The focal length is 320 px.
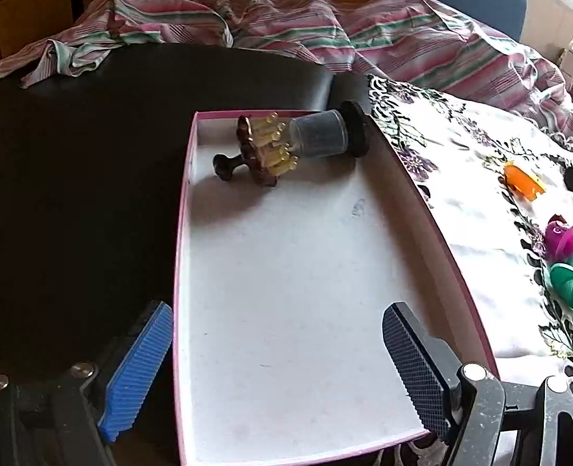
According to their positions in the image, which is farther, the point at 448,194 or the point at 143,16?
the point at 143,16

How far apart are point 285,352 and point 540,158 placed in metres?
0.56

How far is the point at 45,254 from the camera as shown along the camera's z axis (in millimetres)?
212

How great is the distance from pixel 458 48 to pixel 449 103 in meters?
0.25

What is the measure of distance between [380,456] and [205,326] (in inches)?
5.52

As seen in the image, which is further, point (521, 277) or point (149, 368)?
point (521, 277)

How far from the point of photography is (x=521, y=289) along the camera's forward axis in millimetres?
248

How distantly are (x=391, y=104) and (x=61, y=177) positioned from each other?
0.44 meters

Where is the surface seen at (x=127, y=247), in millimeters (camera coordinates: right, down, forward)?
(-125, 12, 230)

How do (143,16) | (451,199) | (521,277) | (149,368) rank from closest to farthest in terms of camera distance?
(149,368) → (521,277) → (451,199) → (143,16)

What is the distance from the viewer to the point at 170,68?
436mm

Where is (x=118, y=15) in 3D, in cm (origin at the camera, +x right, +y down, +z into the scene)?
(-36.0, -46.4, 50.0)

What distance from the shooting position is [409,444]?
0.16 metres

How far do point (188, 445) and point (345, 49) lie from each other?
2.371ft

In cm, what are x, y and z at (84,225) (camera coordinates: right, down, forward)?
(-17.4, -0.5, 23.7)

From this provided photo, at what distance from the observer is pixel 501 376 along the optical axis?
7.41 inches

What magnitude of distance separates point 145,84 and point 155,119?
0.361 feet

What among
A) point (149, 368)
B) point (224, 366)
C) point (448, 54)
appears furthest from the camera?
point (448, 54)

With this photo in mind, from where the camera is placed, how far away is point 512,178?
14.08 inches

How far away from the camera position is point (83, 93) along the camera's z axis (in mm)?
374

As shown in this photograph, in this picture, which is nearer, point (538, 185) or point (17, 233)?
point (17, 233)

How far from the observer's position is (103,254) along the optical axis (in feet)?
0.73

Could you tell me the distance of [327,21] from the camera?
614 mm
